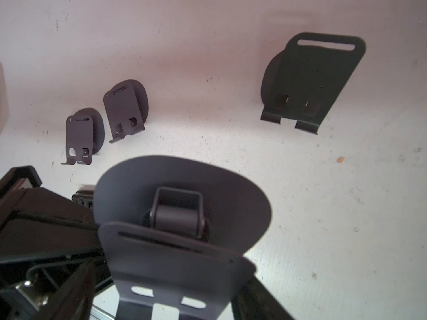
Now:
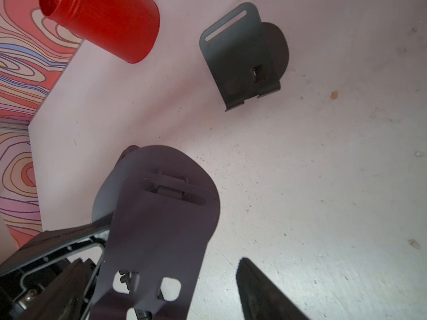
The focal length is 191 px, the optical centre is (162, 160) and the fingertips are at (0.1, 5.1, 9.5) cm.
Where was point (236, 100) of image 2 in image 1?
[272, 113]
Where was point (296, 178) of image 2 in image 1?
[272, 202]
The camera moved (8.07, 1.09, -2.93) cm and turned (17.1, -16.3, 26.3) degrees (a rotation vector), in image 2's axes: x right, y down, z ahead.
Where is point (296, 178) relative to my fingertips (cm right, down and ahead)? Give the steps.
Match in image 1: (272, 202)
Lens distortion: small
Corrected for the turn = (272, 202) rotated by (-17.1, 16.3, -26.3) degrees = (402, 195)
Parallax in x = 402 - 296 = 106 px
Pixels from centre = 402 - 162 = 240 px
Depth = (focal length * move right - pixels from centre * move ahead) / parallax = (191 * 8.07 - 240 * (-2.93)) / 106 = (1541.37 - (-703.2)) / 106 = 2244.57 / 106 = 21.2 cm
Right of the camera ~ 14.9 cm
Down from the camera ~ 1.8 cm
From the fingertips = (right, down, depth) - fingertips = (14.9, 1.8, 21.2) - (0.1, 5.1, 9.5) = (14.8, -3.3, 11.7) cm
Between the fingers? no
